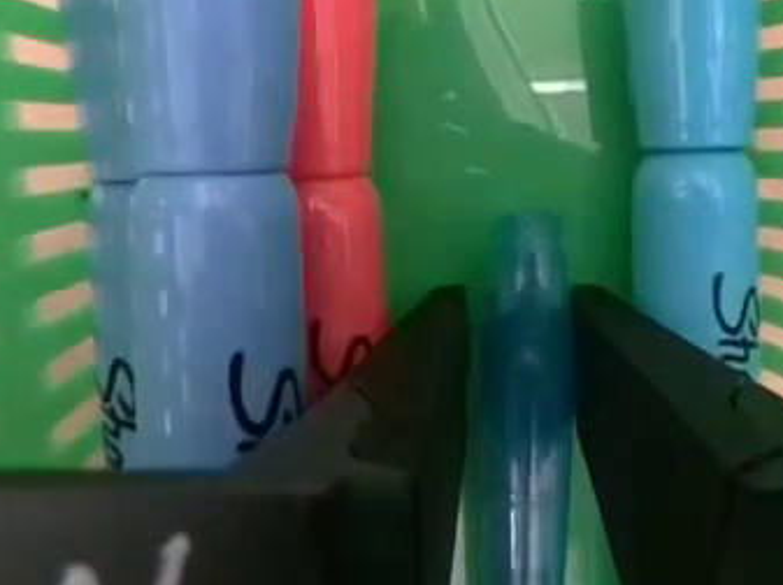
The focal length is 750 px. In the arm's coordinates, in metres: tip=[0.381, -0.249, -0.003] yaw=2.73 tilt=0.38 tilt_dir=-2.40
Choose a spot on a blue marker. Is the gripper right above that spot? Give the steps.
Blue marker: at (523, 351)
Where the gripper would land: (521, 325)
Offset right in the picture ≈ -0.003 m
Offset up in the picture ≈ -0.001 m
Picture right, in the arm's axes = (cos(yaw), sin(yaw)) = (cos(2.73), sin(2.73)) = (-0.916, 0.400)
Picture up, in the arm's axes = (-sin(yaw), cos(yaw)) = (-0.400, -0.916)
Move = offset right × picture right + offset up × picture up = -0.003 × (-0.916, 0.400) + (-0.001) × (-0.400, -0.916) = (0.003, 0.000) m
Target = tip + move = (0.381, -0.249) + (0.003, 0.000) = (0.384, -0.249) m
Length of the move = √(0.003² + 0.000²) = 0.003 m
Lined up (within 0.02 m)? 0.003 < 0.02, so yes
